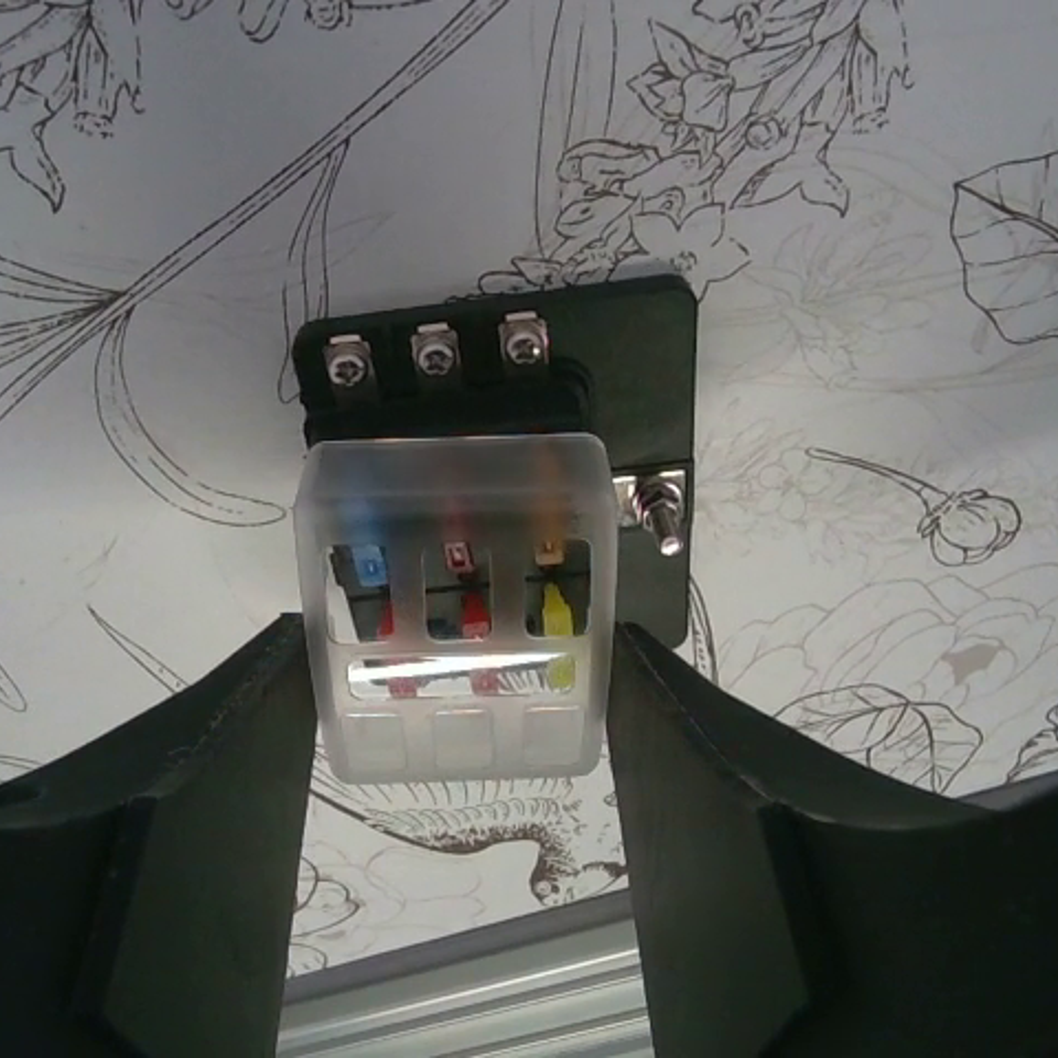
Prompt: With the gripper opened to 10 cm, will the pale translucent cover fit between the fingers?
Response: yep

